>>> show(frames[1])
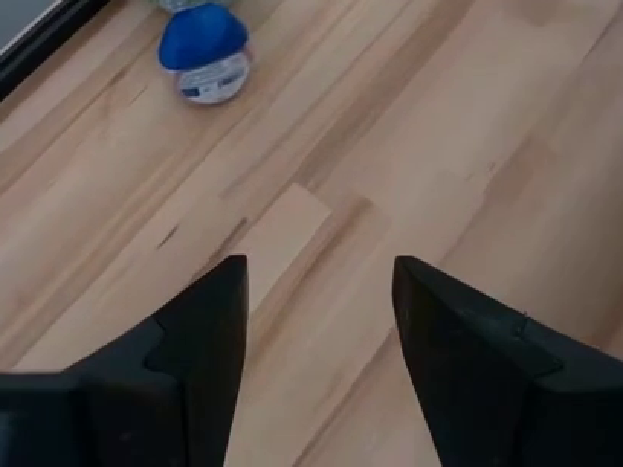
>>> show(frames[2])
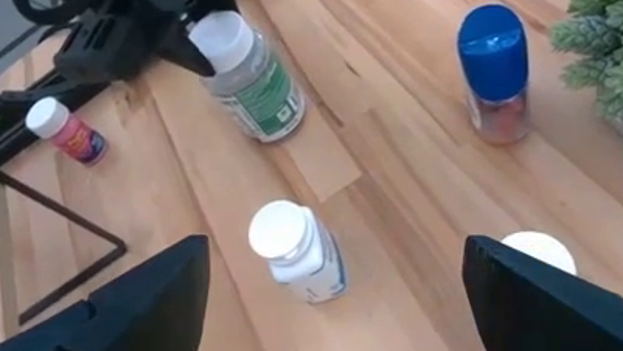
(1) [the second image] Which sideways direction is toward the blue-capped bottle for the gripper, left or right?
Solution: right
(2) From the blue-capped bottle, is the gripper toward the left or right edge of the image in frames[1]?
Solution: right
